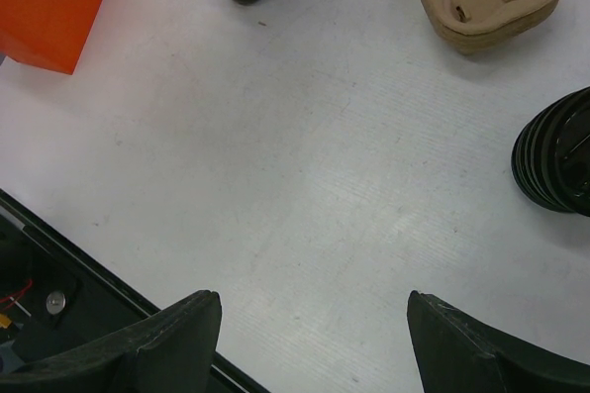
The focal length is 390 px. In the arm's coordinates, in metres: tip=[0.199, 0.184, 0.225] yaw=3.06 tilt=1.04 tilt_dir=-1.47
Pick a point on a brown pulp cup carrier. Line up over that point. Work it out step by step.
Brown pulp cup carrier: at (491, 20)
Going straight down, the gripper lands at: (380, 286)
Offset right in the image ≈ 0.102 m
Offset up in the image ≈ 0.214 m
Image right, in the arm's axes = (cos(yaw), sin(yaw)) = (cos(3.06), sin(3.06)) = (-0.997, 0.082)
Image up, in the arm's axes = (-sin(yaw), cos(yaw)) = (-0.082, -0.997)
Move = offset right · image right + offset up · image up = 0.102 · (-0.997, 0.082) + 0.214 · (-0.082, -0.997) = (-0.119, -0.205) m
Goal = tip + move = (0.199, 0.184) + (-0.119, -0.205) = (0.080, -0.021) m
Distance to move = √((-0.119)² + (-0.205)²) = 0.237 m
Lined up already (within 0.02 m)? 0.237 ≥ 0.02, so no
